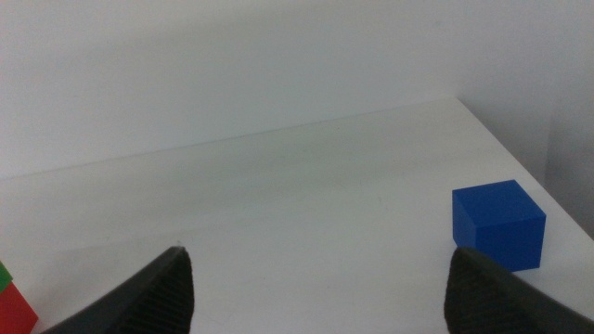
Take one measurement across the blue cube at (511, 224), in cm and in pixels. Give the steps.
Physical size ≈ 6.7 cm
Opposite edges: (453, 226), (544, 224)
Size in the image = √((544 - 453)² + (226 - 224)²) = 91 px
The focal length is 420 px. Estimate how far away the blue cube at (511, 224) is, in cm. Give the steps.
Distance = focal length · physical size / size in the image = 420 · 6.7 / 91 = 30.9 cm
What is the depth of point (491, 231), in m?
0.291
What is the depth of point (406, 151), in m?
0.517
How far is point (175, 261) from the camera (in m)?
0.104
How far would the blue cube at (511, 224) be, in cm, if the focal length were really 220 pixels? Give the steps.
Distance = focal length · physical size / size in the image = 220 · 6.7 / 91 = 16.2 cm
